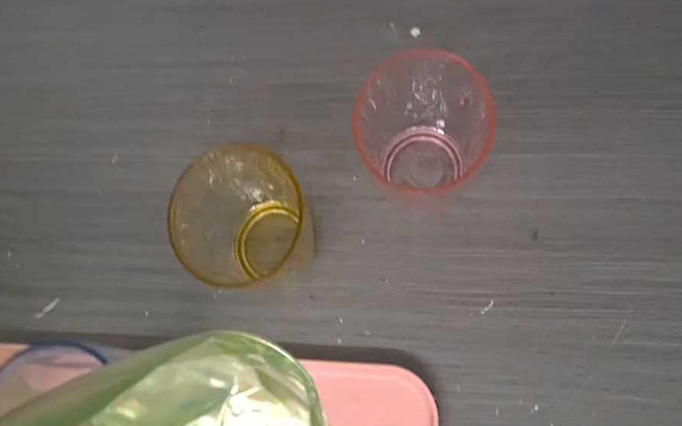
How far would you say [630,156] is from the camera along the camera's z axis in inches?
14.57

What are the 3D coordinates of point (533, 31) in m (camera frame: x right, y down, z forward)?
(0.151, -0.130, 0.406)

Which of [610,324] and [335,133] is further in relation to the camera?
[335,133]

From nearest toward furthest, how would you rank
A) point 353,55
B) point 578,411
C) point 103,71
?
point 578,411, point 353,55, point 103,71

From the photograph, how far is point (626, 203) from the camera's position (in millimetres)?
362

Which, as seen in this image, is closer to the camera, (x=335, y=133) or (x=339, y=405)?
(x=339, y=405)

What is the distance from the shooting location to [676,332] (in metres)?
0.334

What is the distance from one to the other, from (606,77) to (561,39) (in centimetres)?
4.5

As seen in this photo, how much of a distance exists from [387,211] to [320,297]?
79mm

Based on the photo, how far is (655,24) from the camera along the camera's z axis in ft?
1.286

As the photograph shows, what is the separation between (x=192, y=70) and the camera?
1.460 feet

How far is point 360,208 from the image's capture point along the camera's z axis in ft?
1.290

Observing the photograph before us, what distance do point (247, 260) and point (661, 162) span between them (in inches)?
12.38

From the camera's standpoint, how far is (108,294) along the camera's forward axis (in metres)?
0.408

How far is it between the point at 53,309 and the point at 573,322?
0.397m

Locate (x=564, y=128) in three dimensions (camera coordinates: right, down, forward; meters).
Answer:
(0.168, -0.058, 0.383)

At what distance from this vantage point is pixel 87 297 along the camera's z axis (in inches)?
16.14
